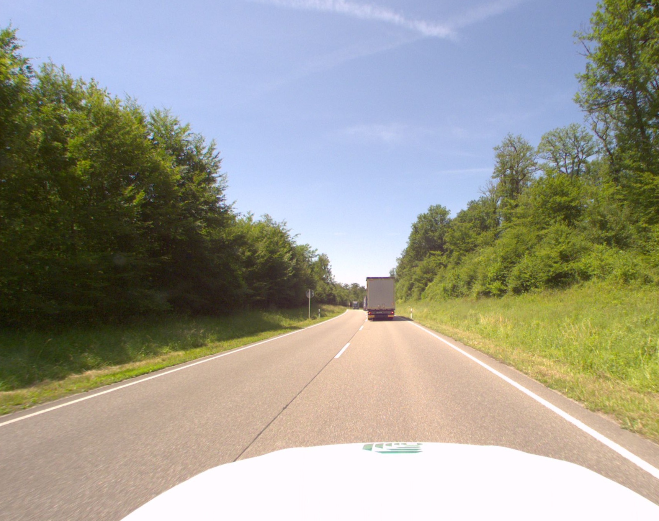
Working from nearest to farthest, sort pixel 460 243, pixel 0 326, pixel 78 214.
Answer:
pixel 0 326
pixel 78 214
pixel 460 243

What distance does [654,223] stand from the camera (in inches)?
726

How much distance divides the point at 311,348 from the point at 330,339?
372cm

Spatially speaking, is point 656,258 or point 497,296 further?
point 497,296

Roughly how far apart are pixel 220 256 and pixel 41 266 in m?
9.63

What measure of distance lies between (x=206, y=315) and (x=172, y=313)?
383 centimetres

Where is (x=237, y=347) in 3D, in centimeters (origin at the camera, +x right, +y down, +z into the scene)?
(-340, 334, 1478)

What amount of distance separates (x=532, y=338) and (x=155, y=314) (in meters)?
20.9

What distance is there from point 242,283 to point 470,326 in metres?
18.6

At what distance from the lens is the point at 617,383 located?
21.1ft

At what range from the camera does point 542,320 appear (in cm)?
1621

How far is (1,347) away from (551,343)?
16156 millimetres

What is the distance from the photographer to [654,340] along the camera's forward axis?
7.66 m

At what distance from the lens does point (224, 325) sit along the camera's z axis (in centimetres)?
2424

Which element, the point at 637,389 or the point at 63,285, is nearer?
the point at 637,389

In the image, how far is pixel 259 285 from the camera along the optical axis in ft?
119

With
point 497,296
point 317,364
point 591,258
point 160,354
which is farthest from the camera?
point 497,296

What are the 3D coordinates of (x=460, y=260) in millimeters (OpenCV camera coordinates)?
(20668, -93, 55906)

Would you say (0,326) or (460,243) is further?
(460,243)

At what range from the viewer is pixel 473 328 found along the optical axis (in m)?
18.7

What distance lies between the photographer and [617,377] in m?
6.77

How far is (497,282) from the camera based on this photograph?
29.0 m

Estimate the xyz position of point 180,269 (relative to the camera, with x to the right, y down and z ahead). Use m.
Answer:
(-8.39, 0.62, 23.28)
